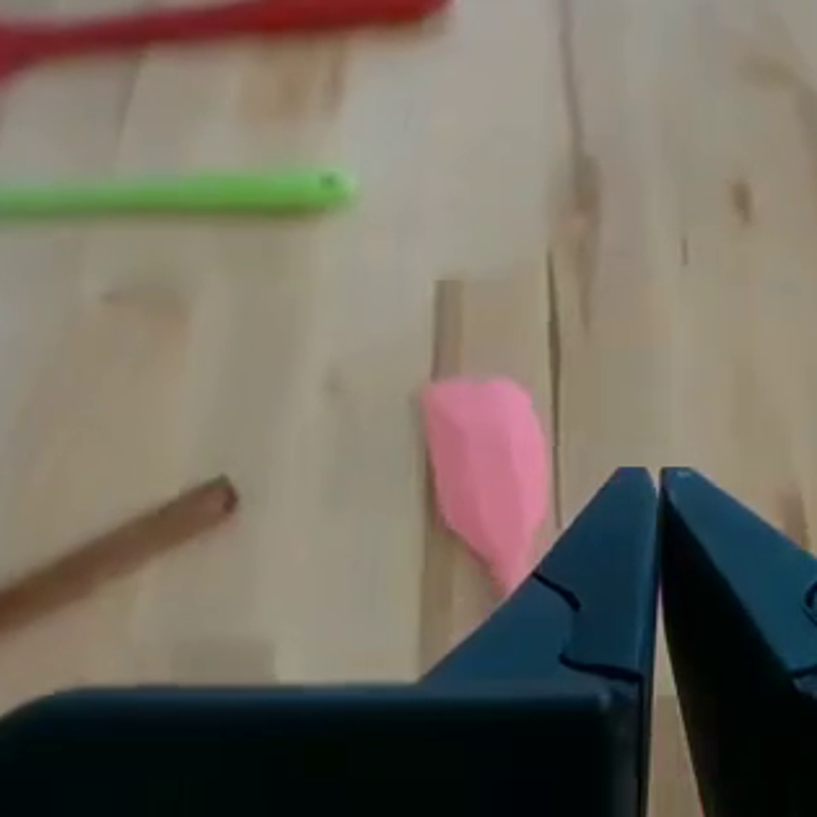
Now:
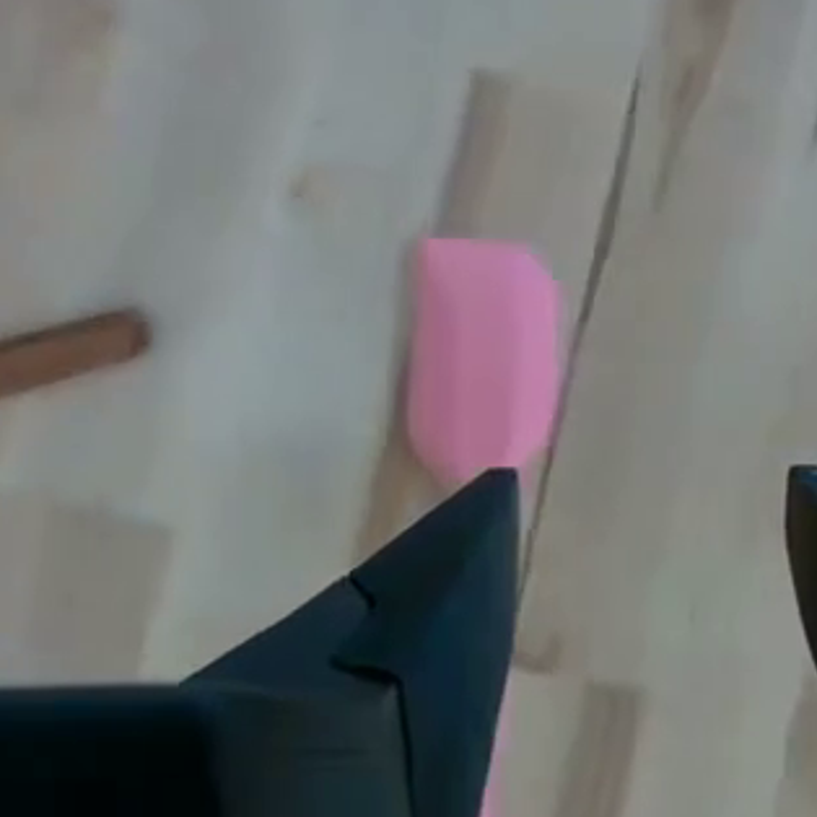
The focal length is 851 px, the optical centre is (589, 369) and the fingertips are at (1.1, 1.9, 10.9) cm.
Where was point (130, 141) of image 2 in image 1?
[206, 375]
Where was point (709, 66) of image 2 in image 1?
[595, 238]
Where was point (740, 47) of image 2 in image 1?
[613, 222]
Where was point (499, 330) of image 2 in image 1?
[494, 435]
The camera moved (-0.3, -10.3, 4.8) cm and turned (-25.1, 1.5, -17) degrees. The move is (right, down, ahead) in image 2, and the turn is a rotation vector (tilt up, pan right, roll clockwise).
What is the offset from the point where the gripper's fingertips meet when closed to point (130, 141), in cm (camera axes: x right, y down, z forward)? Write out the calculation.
Match in image 1: (206, 375)
Lens distortion: small
Without the rotation = (206, 375) rotated by (25.1, -1.5, 17) degrees = (203, -160)
Parallax in y = -160 - 141 = -301 px
Pixels from centre = -160 - 369 = -529 px
Depth = (focal length * move down - pixels from centre * move ahead) / parallax = (851 * (-10.3) - (-529) * 4.8) / (-301) = (-8765.3 - (-2539.2)) / (-301) = -6226.1 / (-301) = 20.7 cm
Right of the camera = (x - centre x) * depth / focal length = (130 - 589) * 20.7 / 851 = -11.2 cm
Down from the camera = (y - centre y) * depth / focal length = (141 - 369) * 20.7 / 851 = -5.5 cm
From the fingertips = (right, down, depth) - fingertips = (-11.2, -5.5, 20.7) - (1.1, 1.9, 10.9) = (-12.3, -7.4, 9.8) cm
Between the fingers? no
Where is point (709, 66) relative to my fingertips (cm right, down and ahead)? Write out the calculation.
Match in image 1: (595, 238)
Lens distortion: small
Without the rotation = (595, 238) rotated by (25.1, -1.5, 17) degrees = (680, -189)
Parallax in y = -189 - 66 = -255 px
Pixels from centre = -189 - 369 = -558 px
Depth = (focal length * move down - pixels from centre * move ahead) / parallax = (851 * (-10.3) - (-558) * 4.8) / (-255) = (-8765.3 - (-2678.4)) / (-255) = -6086.9 / (-255) = 23.9 cm
Right of the camera = (x - centre x) * depth / focal length = (709 - 589) * 23.9 / 851 = 3.4 cm
Down from the camera = (y - centre y) * depth / focal length = (66 - 369) * 23.9 / 851 = -8.5 cm
From the fingertips = (right, down, depth) - fingertips = (3.4, -8.5, 23.9) - (1.1, 1.9, 10.9) = (2.3, -10.4, 13.0) cm
Between the fingers? no
